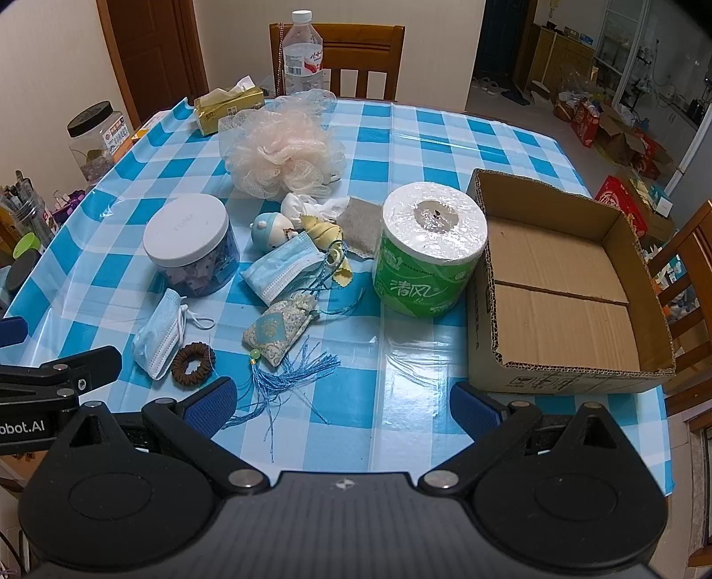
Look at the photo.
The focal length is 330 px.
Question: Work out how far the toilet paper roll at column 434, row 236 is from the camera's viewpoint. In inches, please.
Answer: About 10.5 in.

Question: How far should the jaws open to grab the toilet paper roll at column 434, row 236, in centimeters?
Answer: Looks like 8.8 cm.

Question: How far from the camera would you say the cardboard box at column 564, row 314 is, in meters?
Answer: 0.325 m, roughly.

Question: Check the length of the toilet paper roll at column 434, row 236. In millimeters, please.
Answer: Best guess, 134 mm.

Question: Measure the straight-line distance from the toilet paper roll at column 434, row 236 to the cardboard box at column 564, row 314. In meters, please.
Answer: About 0.203 m apart.

